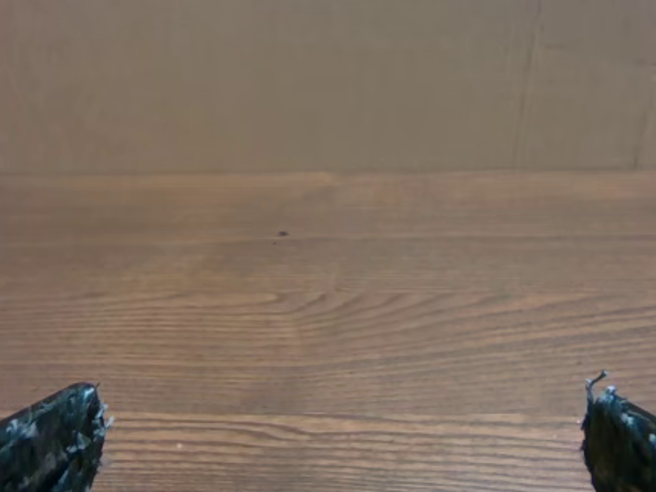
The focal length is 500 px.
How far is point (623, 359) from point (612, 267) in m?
0.12

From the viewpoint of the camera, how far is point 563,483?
254 millimetres

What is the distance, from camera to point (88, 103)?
608mm

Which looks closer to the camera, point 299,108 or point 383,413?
point 383,413

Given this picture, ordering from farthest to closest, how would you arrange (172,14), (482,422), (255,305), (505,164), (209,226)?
(505,164) > (172,14) > (209,226) > (255,305) > (482,422)

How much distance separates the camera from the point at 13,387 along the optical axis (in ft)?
1.12

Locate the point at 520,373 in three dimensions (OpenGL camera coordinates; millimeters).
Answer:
(126, -83, -320)

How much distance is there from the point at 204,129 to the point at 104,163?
144 millimetres

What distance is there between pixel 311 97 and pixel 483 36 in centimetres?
20.2

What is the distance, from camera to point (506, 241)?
0.46 metres

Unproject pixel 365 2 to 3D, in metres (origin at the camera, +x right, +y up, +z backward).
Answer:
(0.041, 0.261, -0.525)

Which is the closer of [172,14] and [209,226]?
[209,226]

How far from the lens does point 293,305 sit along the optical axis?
39.7 cm

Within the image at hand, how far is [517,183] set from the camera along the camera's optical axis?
22.28 inches

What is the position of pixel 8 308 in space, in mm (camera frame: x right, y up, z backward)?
(-260, -51, -416)

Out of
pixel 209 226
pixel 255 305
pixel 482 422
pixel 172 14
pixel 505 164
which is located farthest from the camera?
pixel 505 164

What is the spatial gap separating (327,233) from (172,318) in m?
0.17

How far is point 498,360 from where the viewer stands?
330 mm

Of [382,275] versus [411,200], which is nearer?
[382,275]

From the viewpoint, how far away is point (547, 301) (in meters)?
0.38

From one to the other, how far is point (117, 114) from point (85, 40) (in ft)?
0.28

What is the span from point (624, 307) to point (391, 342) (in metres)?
0.18

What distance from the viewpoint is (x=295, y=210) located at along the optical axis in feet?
1.76
